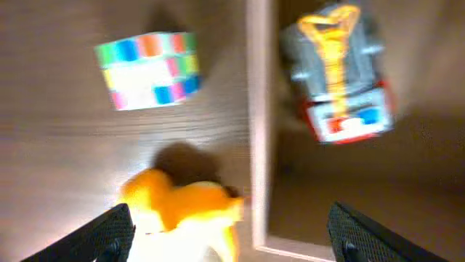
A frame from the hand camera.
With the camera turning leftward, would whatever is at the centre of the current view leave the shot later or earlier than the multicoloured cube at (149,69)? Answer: earlier
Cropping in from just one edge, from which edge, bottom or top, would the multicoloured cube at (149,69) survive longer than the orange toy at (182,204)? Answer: bottom
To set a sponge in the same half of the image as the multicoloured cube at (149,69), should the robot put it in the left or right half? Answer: left
